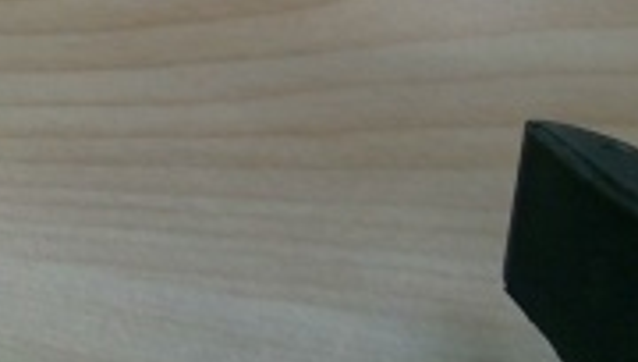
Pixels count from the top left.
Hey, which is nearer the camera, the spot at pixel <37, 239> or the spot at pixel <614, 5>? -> The spot at pixel <37, 239>.
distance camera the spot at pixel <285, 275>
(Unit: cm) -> 13 cm.
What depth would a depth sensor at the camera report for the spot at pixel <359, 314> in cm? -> 13 cm.
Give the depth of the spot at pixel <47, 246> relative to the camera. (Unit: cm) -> 13 cm.
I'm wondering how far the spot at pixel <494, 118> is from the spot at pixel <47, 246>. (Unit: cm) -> 8 cm.
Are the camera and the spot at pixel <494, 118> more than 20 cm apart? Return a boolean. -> False
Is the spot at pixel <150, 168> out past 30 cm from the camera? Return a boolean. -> False
